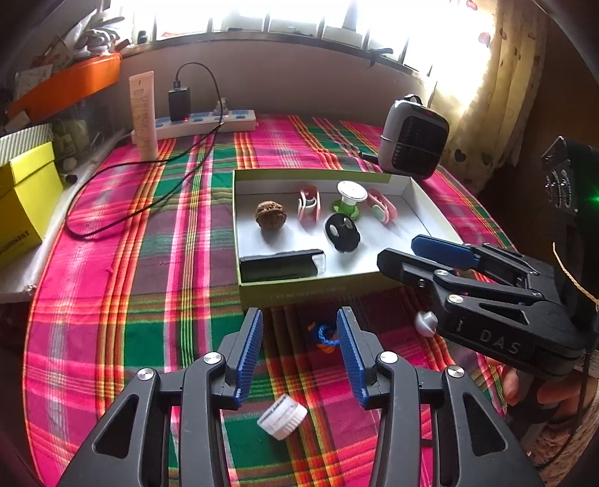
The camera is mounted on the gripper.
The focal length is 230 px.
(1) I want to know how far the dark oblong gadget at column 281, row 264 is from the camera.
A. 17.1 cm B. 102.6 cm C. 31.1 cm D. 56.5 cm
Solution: A
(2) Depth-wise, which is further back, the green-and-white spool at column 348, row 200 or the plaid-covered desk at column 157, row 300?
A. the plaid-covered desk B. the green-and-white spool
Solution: B
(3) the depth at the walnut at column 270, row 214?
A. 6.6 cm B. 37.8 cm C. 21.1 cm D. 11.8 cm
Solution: C
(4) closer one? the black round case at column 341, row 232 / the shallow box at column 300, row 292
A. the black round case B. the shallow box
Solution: B
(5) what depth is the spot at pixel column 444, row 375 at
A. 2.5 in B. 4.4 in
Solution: A
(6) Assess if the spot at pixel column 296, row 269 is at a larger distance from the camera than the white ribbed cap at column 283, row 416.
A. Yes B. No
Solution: A
